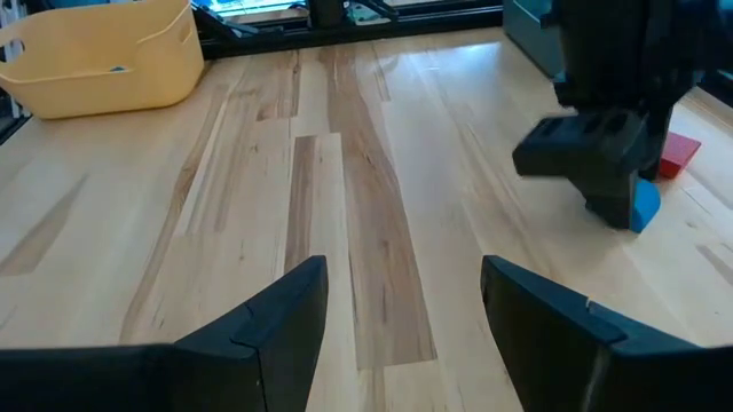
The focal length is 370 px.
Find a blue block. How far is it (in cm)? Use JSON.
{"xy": [647, 200], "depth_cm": 24.5}
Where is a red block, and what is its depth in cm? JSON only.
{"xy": [680, 148], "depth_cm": 27.5}
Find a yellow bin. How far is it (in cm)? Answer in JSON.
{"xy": [110, 58], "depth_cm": 47.8}
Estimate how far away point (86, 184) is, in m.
0.33
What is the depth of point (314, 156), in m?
0.34
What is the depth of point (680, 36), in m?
0.19
